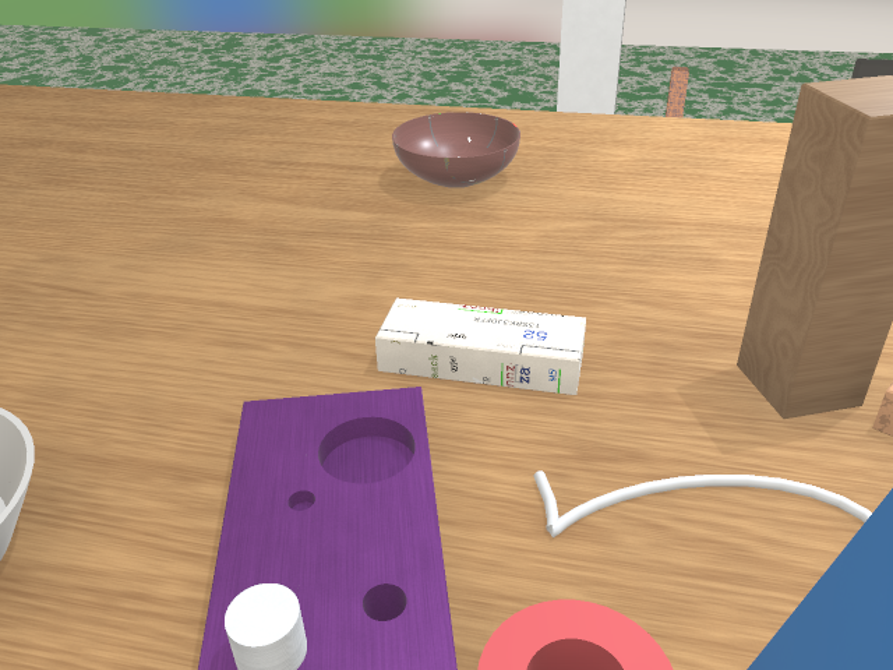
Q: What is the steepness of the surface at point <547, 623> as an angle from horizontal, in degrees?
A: 0°
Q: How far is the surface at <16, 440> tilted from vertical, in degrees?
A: 29°
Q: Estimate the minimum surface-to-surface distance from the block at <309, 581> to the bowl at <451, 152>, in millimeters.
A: 237 millimetres
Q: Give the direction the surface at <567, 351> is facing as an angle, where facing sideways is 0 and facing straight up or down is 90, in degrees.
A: 89°
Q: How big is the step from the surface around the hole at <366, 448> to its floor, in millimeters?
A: 11 millimetres
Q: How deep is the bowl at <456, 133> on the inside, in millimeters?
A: 32 millimetres
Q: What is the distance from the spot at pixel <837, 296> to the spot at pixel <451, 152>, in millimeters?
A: 362 millimetres
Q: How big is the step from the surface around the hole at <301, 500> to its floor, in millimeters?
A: 6 millimetres
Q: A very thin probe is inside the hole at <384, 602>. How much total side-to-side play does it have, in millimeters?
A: 15 millimetres
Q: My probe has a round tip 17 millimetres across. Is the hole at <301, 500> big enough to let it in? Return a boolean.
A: false
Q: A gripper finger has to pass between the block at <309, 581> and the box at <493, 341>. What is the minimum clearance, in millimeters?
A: 33 millimetres
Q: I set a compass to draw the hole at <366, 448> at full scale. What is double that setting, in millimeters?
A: 41 millimetres
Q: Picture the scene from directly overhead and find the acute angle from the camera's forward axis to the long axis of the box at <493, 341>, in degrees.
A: 76°
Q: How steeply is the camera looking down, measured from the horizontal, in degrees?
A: 35°
